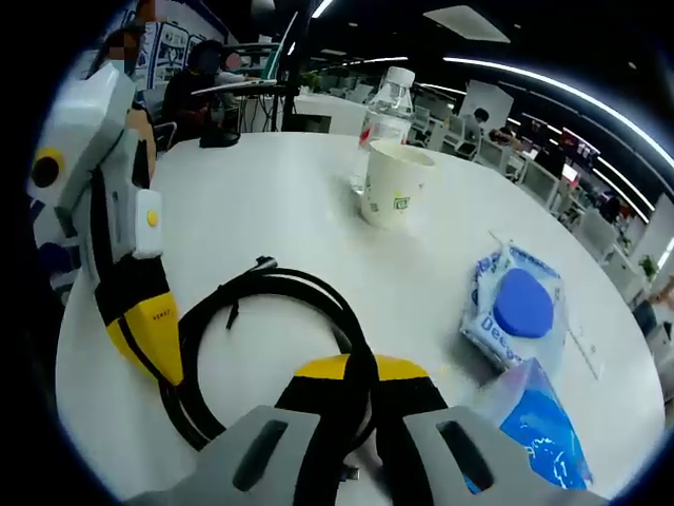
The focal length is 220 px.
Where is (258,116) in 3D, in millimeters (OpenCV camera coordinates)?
(-763, -1049, 1309)

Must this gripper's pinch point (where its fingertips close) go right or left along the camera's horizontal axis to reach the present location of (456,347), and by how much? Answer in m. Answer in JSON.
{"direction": "right", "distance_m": 0.065}

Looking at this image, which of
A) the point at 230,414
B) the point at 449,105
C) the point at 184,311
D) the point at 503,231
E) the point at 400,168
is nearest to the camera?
the point at 230,414

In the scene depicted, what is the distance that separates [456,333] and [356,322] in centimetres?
8.9

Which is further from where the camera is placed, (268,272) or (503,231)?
(503,231)

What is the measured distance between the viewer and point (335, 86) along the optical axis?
429.0 centimetres

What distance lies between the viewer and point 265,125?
1351 millimetres

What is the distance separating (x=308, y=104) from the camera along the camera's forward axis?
1.498m

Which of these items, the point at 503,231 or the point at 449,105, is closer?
the point at 503,231

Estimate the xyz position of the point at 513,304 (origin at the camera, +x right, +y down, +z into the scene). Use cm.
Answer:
(15.2, 4.7, 18.1)

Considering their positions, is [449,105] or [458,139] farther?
[449,105]

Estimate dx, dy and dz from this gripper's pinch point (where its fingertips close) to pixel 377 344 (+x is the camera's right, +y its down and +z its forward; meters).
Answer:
(0.001, 0.006, 0.020)

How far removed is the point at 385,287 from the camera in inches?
7.45

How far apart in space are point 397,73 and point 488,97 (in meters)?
5.481

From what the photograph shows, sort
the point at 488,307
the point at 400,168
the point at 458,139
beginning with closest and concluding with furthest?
the point at 488,307, the point at 400,168, the point at 458,139

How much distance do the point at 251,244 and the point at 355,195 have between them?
0.528 ft

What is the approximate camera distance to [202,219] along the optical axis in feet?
0.652

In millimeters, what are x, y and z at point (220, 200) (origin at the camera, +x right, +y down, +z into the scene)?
(-171, -68, 229)

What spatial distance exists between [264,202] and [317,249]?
0.101m

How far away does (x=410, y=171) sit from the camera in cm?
19.9

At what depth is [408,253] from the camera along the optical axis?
0.755ft

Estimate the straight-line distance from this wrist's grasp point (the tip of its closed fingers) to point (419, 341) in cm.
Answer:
4.4

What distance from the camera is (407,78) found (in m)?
0.201

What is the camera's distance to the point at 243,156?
13.43 inches

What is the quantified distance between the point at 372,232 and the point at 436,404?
0.647 feet

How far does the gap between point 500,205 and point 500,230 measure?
16.6cm

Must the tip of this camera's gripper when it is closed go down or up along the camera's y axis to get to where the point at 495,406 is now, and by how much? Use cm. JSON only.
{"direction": "down", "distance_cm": 2.4}
